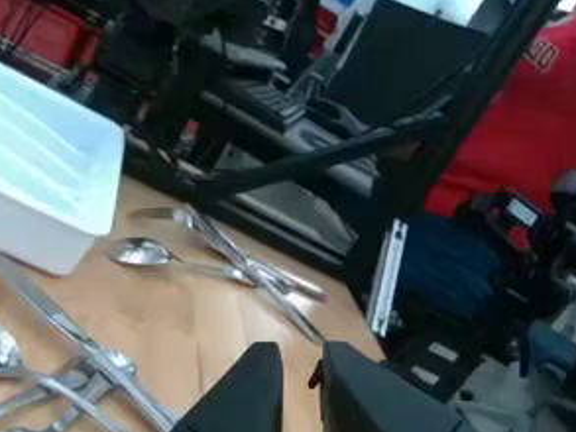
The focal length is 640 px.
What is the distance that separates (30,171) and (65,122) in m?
0.145

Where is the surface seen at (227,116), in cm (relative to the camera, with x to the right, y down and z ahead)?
(-11.6, -18.4, 120.3)

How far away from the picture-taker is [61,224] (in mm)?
440

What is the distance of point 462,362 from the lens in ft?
3.012

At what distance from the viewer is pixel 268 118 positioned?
1.201 meters

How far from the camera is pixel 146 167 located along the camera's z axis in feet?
2.431

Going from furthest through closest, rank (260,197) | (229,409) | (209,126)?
(209,126) → (260,197) → (229,409)

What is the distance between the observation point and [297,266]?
30.61 inches

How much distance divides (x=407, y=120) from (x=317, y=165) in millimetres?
122

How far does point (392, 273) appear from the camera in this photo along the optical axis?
0.778 metres

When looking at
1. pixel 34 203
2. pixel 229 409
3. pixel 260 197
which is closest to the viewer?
pixel 229 409

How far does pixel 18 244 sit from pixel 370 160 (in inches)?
20.59

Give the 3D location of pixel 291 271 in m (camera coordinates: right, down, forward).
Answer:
(0.003, 0.067, 0.752)

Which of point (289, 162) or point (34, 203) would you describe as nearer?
point (34, 203)

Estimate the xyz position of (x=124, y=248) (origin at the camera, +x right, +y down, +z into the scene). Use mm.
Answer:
(-142, 28, 542)

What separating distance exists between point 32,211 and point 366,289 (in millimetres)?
498

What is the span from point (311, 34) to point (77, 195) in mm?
268

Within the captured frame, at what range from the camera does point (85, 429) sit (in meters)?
0.326

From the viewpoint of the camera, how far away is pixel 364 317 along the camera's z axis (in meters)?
0.754

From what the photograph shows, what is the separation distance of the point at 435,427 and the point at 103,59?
0.671 m

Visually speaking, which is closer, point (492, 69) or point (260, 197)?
point (492, 69)

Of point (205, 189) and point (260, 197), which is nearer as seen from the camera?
point (205, 189)

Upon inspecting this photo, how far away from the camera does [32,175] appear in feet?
1.754
